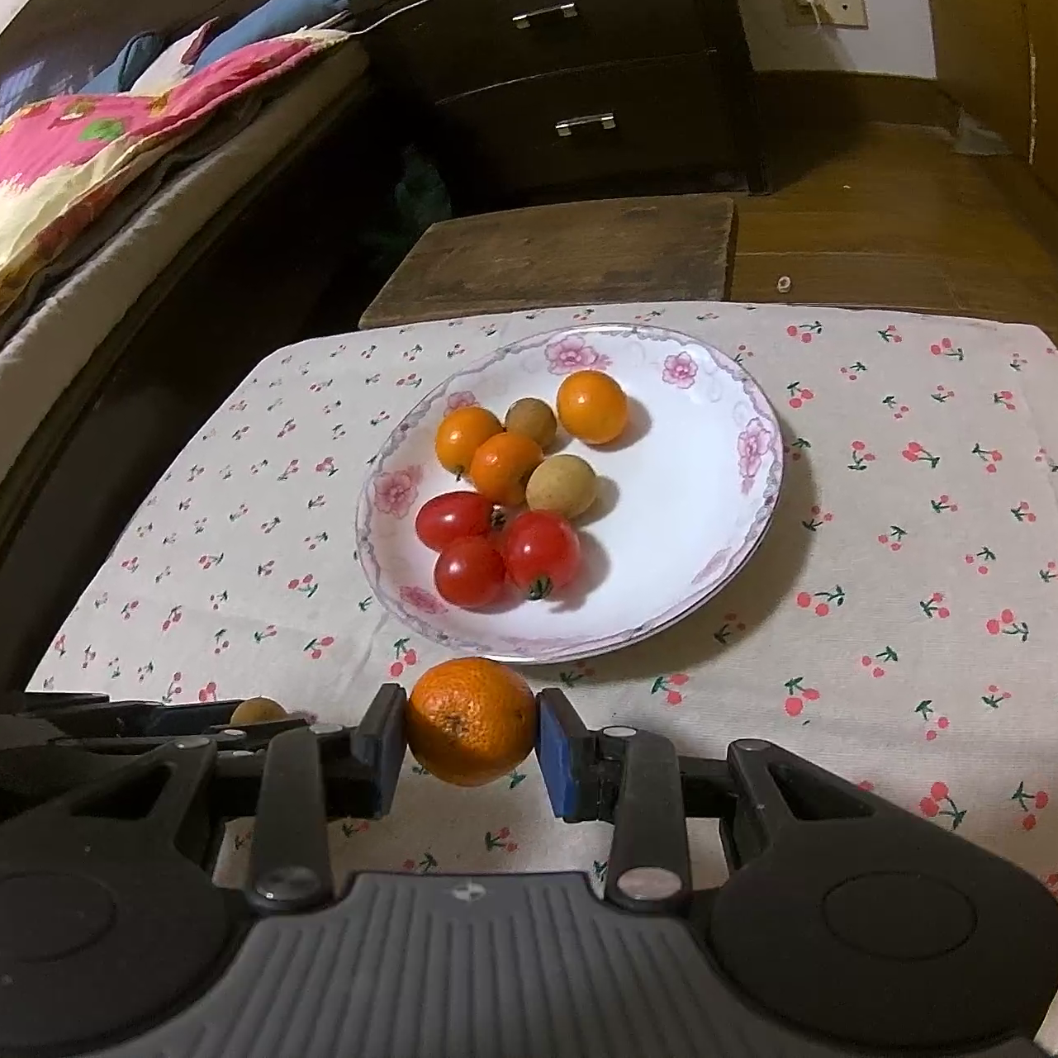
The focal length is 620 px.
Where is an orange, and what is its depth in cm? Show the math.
Pixel: (472, 720)
Edges: (471, 657), (471, 785)
Apparent span = 785 - 657 = 128 px
Real span ~ 2.9 cm
Distance from the camera = focal length * real span / apparent span = 620 * 2.9 / 128 = 14.0 cm
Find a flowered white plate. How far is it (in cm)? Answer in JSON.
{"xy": [693, 474], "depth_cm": 25.2}
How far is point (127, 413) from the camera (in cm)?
45.9
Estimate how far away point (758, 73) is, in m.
0.84
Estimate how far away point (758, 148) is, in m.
0.72
